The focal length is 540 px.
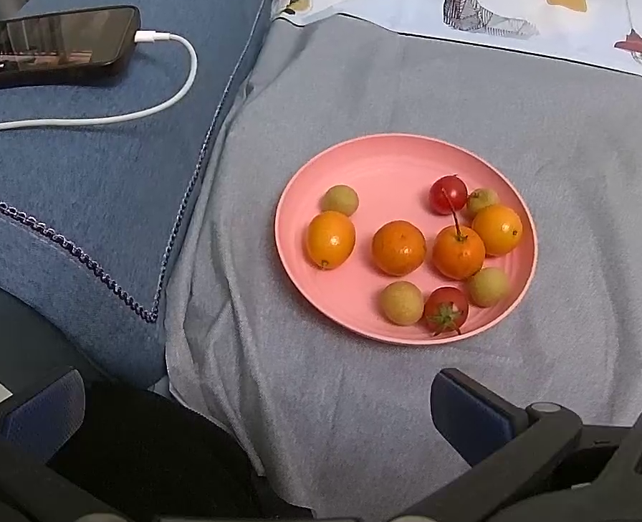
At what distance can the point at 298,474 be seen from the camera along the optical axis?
0.316 metres

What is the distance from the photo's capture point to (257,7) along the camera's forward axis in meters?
0.577

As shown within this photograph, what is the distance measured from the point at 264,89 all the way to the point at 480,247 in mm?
267

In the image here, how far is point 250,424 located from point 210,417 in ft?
0.088

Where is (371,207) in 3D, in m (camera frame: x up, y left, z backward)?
(0.043, -0.041, -0.426)

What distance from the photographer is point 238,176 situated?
42.5 centimetres

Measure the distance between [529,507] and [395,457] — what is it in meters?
0.272

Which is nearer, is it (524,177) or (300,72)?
(524,177)

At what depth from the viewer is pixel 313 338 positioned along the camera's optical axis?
36.2cm

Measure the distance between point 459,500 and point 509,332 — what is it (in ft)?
1.045

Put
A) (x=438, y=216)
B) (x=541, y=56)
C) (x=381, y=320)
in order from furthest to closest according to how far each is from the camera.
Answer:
(x=541, y=56)
(x=438, y=216)
(x=381, y=320)

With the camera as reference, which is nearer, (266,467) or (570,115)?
(266,467)

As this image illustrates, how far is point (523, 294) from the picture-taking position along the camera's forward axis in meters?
0.355

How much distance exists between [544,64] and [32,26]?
0.538 meters

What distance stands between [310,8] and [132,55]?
0.363m

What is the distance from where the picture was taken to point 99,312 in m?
0.274

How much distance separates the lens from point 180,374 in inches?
13.05

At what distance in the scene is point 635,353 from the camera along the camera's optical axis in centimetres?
34.6

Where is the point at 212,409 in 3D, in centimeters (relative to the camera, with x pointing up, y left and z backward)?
(-9.6, 6.9, -33.1)

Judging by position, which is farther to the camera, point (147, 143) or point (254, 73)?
point (254, 73)

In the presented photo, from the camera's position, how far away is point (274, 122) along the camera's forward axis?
0.473 m

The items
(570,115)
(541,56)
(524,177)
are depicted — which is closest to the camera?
(524,177)

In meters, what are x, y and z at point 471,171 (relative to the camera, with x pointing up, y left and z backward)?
(0.074, -0.128, -0.435)
